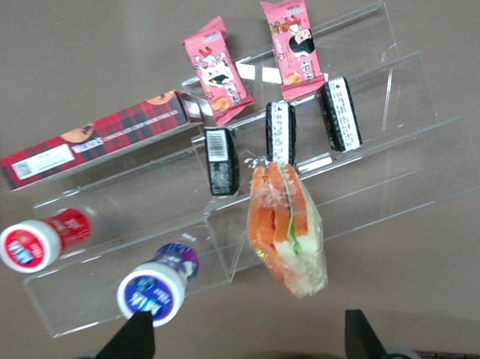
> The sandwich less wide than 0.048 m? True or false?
false
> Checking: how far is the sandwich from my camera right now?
roughly 0.253 m
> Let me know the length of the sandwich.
roughly 0.135 m
